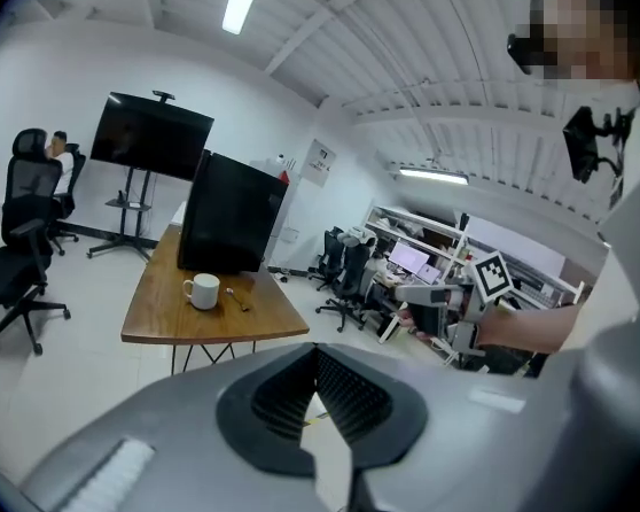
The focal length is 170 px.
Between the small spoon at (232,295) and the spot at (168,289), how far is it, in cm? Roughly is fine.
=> Straight line: 24 cm.
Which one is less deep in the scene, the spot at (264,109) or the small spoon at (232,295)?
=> It's the small spoon at (232,295).
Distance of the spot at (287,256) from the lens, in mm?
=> It's about 2789 mm away.
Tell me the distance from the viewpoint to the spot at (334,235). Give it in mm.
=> I'd say 2828 mm.
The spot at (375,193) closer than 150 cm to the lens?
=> no
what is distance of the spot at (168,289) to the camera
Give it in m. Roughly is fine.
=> The camera is 0.47 m from the spot at (168,289).
